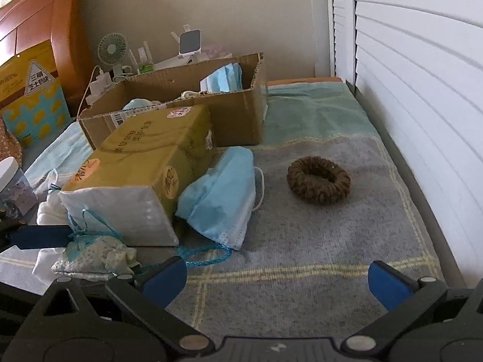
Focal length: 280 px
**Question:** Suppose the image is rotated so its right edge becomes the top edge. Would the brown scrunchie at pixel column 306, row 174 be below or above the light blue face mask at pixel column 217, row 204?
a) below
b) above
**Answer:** b)

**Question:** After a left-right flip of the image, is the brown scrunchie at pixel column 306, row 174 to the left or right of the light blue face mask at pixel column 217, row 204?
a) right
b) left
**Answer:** b)

